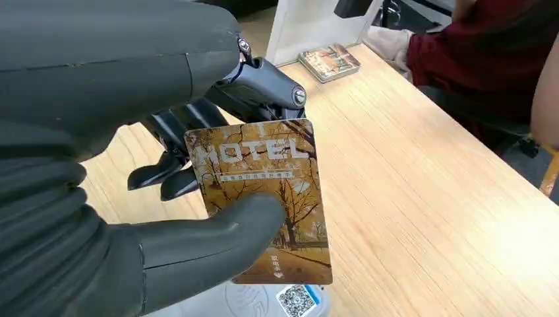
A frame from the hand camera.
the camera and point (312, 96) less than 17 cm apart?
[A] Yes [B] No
[B]
